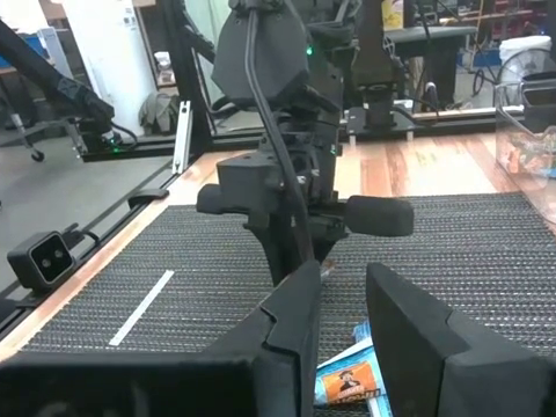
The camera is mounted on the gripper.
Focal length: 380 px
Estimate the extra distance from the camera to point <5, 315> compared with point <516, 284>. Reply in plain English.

Relative to point <516, 284>, point <5, 315> is further back by 8.1 centimetres.

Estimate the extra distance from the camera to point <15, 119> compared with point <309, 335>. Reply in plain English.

Relative to point <309, 335>, point <15, 119> is further back by 369.0 centimetres.

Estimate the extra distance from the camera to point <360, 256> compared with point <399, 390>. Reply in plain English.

Relative to point <399, 390>, point <360, 256> is further back by 31.5 centimetres.

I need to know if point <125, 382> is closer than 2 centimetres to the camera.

no

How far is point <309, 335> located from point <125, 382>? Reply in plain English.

Point <309, 335> and point <125, 382> are 4.2 centimetres apart.

